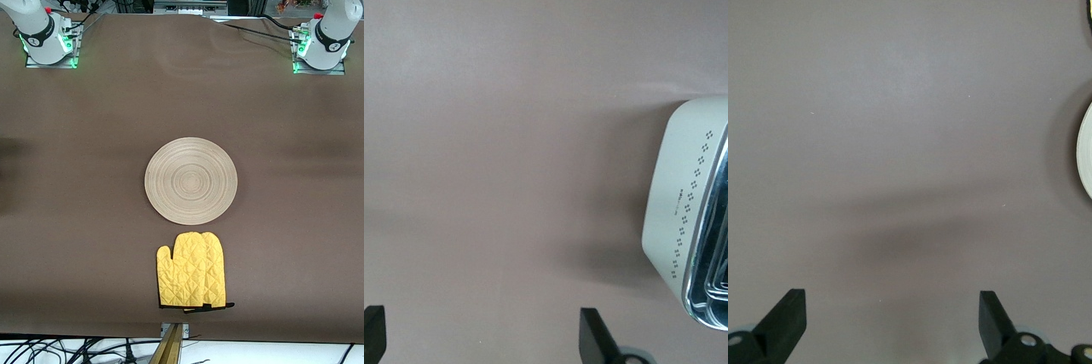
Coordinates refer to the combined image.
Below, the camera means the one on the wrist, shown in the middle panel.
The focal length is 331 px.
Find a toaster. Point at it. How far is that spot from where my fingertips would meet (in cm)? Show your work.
Where the fingertips would meet: at (485, 315), depth ≈ 16.4 cm
Toaster: at (698, 207), depth ≈ 33.2 cm
Forward = object depth - fingertip depth = 33.2 - 16.4 = 16.8 cm
Right of the fingertips ≈ 20.4 cm
Down from the fingertips ≈ -4.7 cm
Total distance = √(forward² + right² + down²) = √(16.8² + 20.4² + (-4.7)²) = 26.8 cm
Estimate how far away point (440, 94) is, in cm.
49.0
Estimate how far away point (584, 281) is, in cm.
53.9
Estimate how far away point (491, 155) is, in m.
0.504
